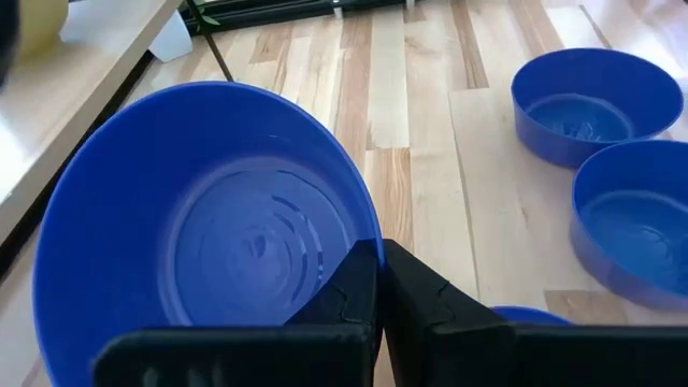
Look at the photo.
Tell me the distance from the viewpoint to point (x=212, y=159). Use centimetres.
Close to 14.8 cm.

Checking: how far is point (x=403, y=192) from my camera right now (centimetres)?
It's about 32.0 cm away.

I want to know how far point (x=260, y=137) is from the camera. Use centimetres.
14.0 cm.

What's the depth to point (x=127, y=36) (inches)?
It's roughly 10.6 in from the lens.

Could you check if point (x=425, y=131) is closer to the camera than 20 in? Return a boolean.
True

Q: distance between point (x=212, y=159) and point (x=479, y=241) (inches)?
My estimate is 8.4 in.

